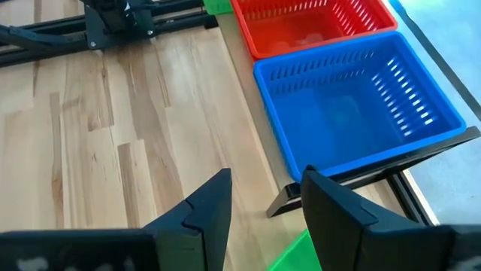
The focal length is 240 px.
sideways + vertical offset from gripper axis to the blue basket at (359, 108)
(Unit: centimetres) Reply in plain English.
To center the blue basket at (359, 108) on the tool axis, the gripper moves 17.7 centimetres right and 4.5 centimetres down.
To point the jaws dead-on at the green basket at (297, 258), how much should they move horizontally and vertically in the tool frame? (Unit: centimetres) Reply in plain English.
In the gripper's own frame, pointing the fingers straight at the green basket at (297, 258) calls for a shift of 6.3 centimetres right and 23.3 centimetres down.
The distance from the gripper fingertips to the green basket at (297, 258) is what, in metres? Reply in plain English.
From the end effector fingertips to the green basket at (297, 258) it is 0.295 metres.
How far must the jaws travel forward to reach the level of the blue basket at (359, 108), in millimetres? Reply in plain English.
Along where the gripper points, the separation between its tips and the blue basket at (359, 108) is 300 millimetres.
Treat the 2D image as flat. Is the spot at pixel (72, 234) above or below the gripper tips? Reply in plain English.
The spot at pixel (72, 234) appears below the gripper tips in the 2D image.
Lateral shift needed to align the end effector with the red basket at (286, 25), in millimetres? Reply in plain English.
The off-center distance of the red basket at (286, 25) from the gripper centerline is 68 millimetres right.
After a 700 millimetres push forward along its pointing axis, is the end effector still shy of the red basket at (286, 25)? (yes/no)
No.
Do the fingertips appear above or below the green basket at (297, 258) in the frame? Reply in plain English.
In the frame, the fingertips are above the green basket at (297, 258).
